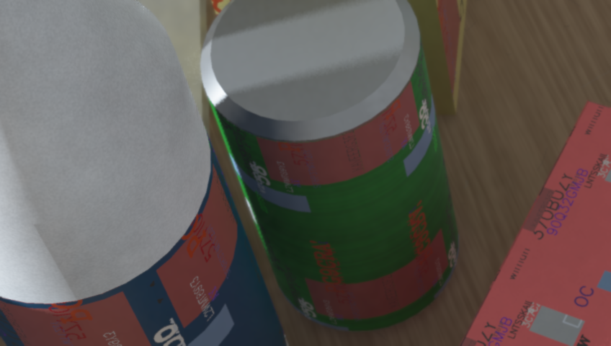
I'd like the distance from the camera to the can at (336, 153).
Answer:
48.8 cm
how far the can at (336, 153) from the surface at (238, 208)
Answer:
13.4 cm
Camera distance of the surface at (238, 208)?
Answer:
61.7 cm
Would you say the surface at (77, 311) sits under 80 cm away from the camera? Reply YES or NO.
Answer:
YES
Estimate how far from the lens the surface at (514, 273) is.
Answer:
49.2 cm
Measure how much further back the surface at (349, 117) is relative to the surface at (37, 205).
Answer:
8.6 cm
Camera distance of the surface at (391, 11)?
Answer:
49.7 cm
